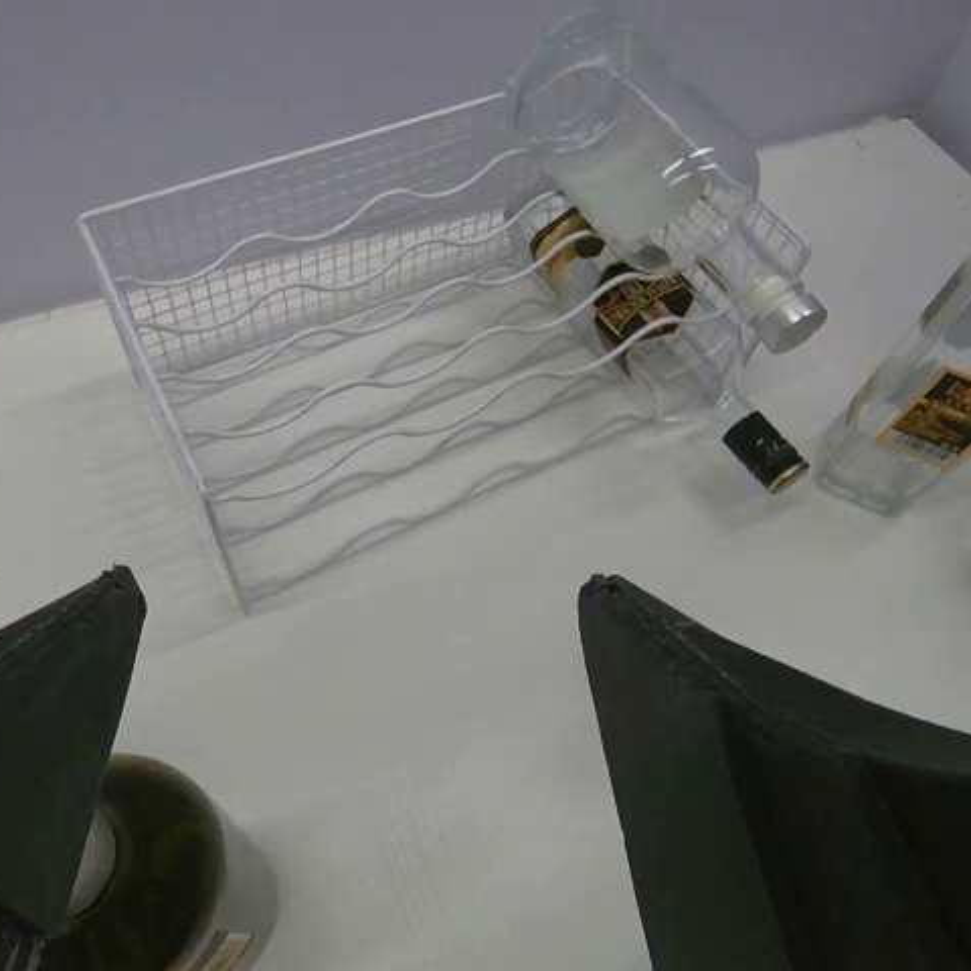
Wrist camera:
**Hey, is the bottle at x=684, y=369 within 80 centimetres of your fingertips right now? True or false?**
True

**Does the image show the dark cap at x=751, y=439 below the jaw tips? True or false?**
False

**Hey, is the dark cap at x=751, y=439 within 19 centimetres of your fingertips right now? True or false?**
False

